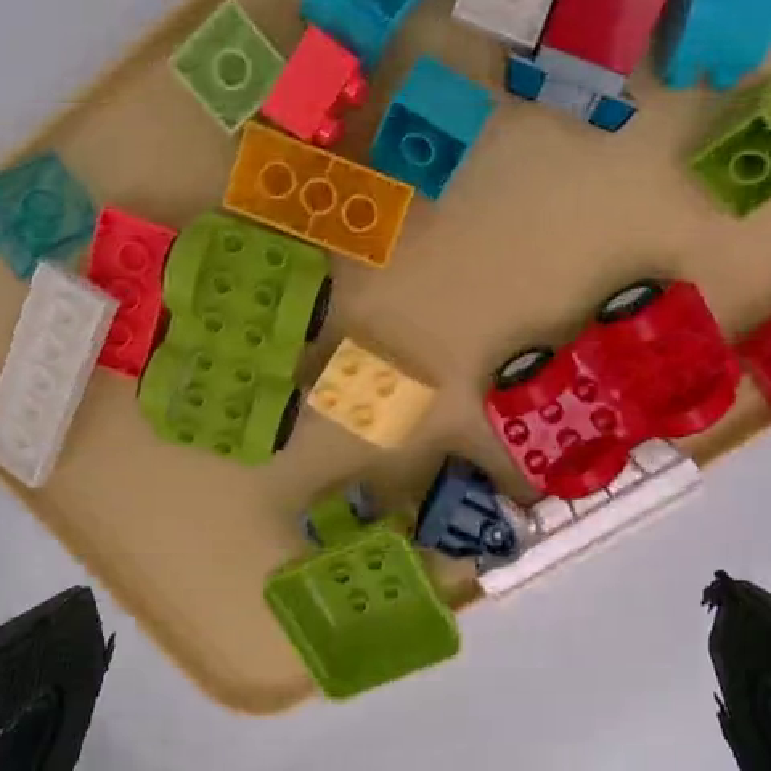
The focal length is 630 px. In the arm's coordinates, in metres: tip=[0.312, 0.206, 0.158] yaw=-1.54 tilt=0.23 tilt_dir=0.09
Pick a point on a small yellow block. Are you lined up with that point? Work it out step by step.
Small yellow block: at (362, 392)
Where the gripper would land: (413, 387)
Offset right in the picture ≈ -0.021 m
Offset up in the picture ≈ -0.001 m
Picture right, in the arm's axes = (cos(yaw), sin(yaw)) = (cos(-1.54), sin(-1.54)) = (0.031, -1.000)
Picture up, in the arm's axes = (-sin(yaw), cos(yaw)) = (1.000, 0.031)
Move = offset right × picture right + offset up × picture up = -0.021 × (0.031, -1.000) + (-0.001) × (1.000, 0.031) = (-0.002, 0.021) m
Goal = tip + move = (0.312, 0.206) + (-0.002, 0.021) = (0.310, 0.227) m
Distance to move = √((-0.002)² + 0.021²) = 0.021 m
Lined up (within 0.02 m)? 0.021 ≥ 0.02, so no
